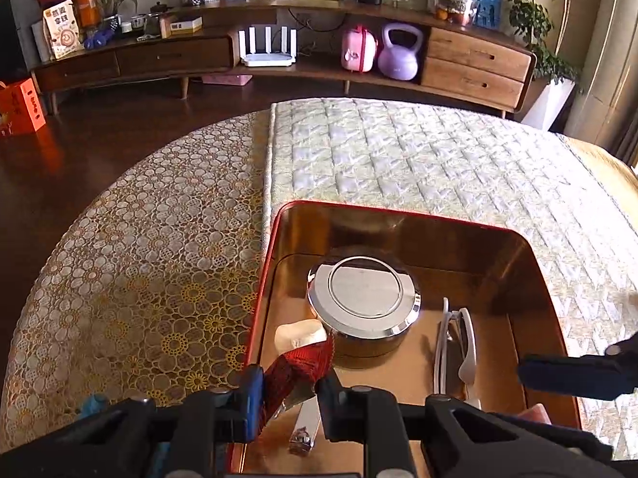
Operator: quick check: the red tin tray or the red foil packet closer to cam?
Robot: the red foil packet
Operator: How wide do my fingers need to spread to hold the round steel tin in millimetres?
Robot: 71 mm
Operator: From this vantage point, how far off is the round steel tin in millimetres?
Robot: 226 mm
